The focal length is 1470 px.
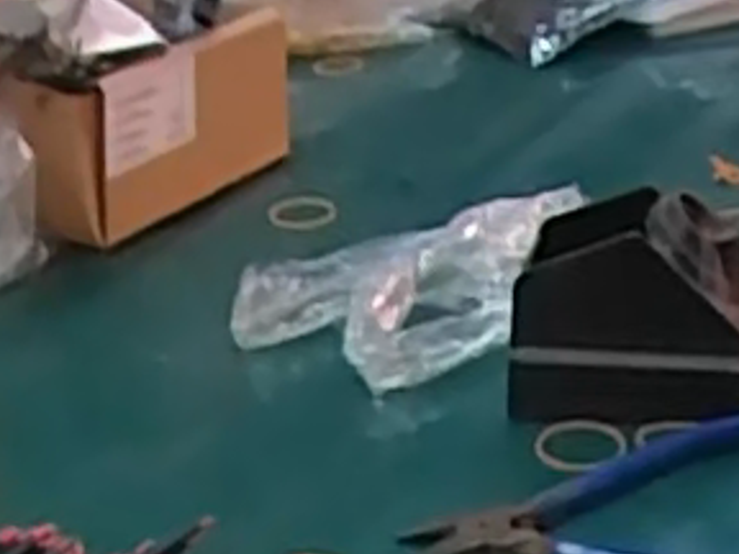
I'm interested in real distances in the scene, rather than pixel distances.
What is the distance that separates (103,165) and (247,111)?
0.107m

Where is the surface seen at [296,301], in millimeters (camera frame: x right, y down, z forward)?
(-32, 11, 650)

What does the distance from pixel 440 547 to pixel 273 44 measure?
1.344 ft

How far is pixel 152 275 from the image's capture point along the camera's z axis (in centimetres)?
72.0

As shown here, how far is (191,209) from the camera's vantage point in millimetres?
792

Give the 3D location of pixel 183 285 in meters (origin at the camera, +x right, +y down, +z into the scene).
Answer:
(-0.087, 0.004, 0.706)

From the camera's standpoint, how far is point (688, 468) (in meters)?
0.515

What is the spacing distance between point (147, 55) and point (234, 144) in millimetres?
93

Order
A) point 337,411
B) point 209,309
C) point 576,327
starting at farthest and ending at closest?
point 209,309 → point 337,411 → point 576,327

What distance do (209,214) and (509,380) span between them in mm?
261

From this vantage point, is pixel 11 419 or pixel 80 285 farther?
pixel 80 285

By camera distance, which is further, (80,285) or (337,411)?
(80,285)

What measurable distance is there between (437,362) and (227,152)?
25.5 centimetres

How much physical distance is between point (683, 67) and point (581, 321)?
0.531 m

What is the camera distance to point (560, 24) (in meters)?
1.013

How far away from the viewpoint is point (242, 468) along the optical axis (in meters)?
0.574

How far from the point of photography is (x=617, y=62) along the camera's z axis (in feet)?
3.255

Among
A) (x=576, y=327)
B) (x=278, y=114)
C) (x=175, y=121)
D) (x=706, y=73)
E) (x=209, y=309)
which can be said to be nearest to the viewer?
(x=576, y=327)

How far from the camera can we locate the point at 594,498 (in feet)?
1.645

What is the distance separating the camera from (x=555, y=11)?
101.9 cm

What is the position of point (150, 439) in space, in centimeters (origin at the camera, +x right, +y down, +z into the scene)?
(-8.9, 6.6, 60.8)

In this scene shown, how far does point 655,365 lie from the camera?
54.2 cm

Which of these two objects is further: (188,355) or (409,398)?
(188,355)
